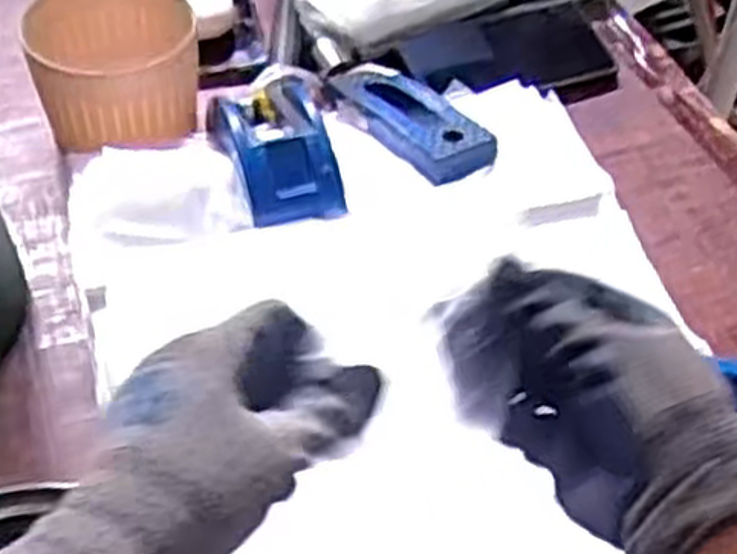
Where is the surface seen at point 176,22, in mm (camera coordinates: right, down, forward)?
(-123, -164, 717)

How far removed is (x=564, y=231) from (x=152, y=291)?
242 millimetres

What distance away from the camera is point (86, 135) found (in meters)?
0.706

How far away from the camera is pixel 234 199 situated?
671 millimetres

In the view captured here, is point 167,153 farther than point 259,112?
No

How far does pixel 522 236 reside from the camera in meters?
0.650

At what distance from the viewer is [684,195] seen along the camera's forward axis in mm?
733

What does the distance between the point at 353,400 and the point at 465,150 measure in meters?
0.314

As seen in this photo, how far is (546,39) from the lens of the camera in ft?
2.735

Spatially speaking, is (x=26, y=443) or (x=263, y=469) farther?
(x=26, y=443)

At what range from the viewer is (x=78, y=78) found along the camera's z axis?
0.686 metres

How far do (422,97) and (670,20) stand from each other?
1.271 metres

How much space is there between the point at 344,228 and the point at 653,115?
0.275 m

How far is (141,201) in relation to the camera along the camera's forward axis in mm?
643

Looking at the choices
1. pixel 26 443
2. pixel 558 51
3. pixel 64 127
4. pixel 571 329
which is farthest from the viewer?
pixel 558 51

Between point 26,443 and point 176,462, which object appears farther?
point 26,443

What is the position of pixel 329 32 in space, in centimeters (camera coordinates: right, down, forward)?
(-2.8, -17.8, 80.3)

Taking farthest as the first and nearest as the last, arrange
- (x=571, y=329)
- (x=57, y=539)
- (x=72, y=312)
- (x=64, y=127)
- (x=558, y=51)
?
(x=558, y=51)
(x=64, y=127)
(x=72, y=312)
(x=571, y=329)
(x=57, y=539)

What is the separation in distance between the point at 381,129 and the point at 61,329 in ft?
0.782

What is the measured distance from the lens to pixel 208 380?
37.9 centimetres

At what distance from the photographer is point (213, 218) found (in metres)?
0.657

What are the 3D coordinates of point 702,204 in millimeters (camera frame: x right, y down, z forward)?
(224, -49, 726)

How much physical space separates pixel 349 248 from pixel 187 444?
30.3 centimetres
